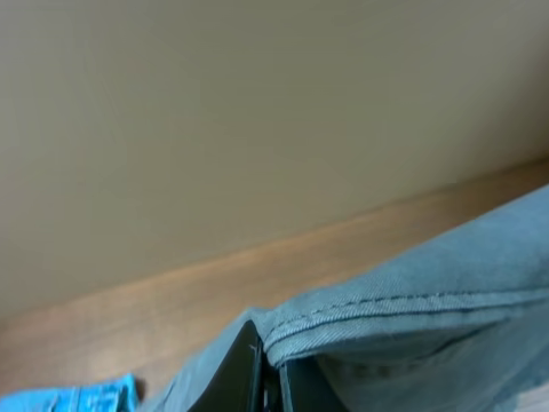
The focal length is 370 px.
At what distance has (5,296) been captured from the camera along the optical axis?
72.0cm

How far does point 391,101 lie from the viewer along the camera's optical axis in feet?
2.269

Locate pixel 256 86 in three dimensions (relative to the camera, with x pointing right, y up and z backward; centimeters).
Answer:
(-2.8, 19.0, -59.2)

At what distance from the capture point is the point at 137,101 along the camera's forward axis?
0.551 metres

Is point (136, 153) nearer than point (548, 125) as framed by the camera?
Yes

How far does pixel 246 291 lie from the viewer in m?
0.757

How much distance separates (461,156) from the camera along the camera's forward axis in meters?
0.854

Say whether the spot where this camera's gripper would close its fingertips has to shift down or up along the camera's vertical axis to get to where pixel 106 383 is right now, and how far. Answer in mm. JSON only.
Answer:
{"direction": "down", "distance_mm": 265}

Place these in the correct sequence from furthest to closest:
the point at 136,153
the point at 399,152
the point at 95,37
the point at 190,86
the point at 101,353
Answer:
the point at 399,152 > the point at 101,353 > the point at 136,153 > the point at 190,86 > the point at 95,37

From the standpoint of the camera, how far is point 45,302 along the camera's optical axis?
761mm

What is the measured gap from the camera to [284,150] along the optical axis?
2.269 feet

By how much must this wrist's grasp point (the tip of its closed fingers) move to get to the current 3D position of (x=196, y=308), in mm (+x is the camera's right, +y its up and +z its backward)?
(-155, -170, -644)

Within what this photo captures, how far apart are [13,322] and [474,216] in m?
1.020

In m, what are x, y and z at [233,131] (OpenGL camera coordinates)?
(-0.069, 0.127, -0.632)

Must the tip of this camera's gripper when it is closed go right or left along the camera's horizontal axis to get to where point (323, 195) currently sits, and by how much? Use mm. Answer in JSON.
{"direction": "right", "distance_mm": 106}

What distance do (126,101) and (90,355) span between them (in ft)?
1.554

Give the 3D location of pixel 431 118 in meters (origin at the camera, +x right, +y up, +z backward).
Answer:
(0.319, 0.178, -0.752)

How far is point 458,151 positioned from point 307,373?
2.931 ft

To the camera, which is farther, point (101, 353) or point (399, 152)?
point (399, 152)

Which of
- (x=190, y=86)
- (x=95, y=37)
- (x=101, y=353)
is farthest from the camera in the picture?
(x=101, y=353)

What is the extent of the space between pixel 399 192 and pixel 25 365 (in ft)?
2.787

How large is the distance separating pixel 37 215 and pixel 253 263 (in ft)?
1.361

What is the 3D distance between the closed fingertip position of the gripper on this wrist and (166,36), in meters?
0.509

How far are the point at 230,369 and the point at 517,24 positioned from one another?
824mm

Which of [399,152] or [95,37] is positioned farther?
[399,152]

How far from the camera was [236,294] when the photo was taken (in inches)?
29.61

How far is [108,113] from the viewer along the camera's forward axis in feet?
1.801
